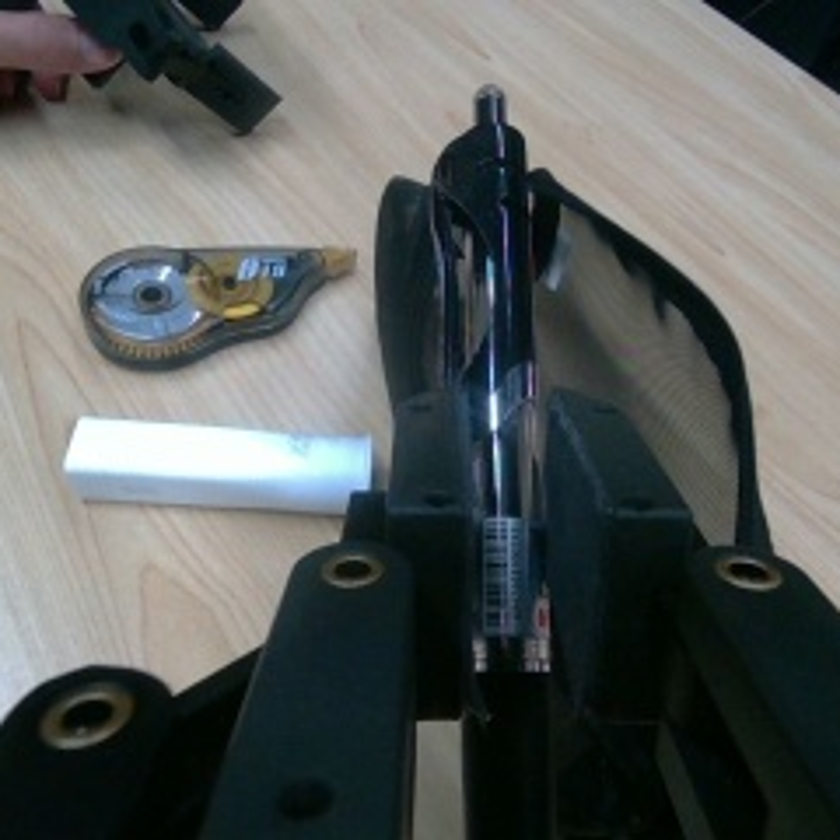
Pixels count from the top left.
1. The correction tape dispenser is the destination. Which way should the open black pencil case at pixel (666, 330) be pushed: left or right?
left
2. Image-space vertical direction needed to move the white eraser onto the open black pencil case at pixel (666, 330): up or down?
up
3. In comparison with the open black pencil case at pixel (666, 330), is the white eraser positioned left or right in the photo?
left
